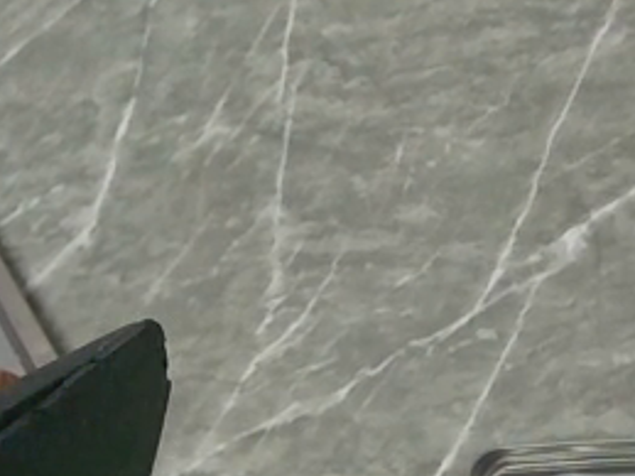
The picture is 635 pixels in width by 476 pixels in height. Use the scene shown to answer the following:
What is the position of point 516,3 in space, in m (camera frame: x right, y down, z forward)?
(0.105, -0.124, 0.499)

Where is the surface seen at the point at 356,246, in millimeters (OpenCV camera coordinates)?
(19, 4, 453)

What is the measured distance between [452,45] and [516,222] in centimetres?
12.3

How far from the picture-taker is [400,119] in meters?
0.487

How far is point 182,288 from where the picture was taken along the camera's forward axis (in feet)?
1.589

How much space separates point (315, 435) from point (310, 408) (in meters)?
0.013

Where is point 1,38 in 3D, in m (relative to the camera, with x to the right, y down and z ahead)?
(-0.208, -0.133, 0.678)

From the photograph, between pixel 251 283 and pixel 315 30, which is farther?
pixel 315 30

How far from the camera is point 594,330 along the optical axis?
0.378m

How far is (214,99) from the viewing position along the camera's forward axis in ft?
1.817

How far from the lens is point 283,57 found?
0.550 m

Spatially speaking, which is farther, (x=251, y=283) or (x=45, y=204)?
(x=45, y=204)

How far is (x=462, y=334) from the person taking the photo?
40.4 cm

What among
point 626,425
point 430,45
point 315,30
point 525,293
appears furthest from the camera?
point 315,30

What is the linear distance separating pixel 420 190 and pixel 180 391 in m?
0.143

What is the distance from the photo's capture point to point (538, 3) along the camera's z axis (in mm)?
493

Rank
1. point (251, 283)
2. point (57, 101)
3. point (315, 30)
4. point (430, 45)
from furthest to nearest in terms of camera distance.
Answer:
1. point (57, 101)
2. point (315, 30)
3. point (430, 45)
4. point (251, 283)

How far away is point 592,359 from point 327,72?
23.2 centimetres

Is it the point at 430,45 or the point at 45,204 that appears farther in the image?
the point at 45,204

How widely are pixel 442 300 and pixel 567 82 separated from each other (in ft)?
0.421

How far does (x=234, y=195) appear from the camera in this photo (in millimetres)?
505

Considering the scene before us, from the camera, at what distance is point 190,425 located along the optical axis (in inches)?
17.21

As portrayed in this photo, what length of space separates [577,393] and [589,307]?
38 mm
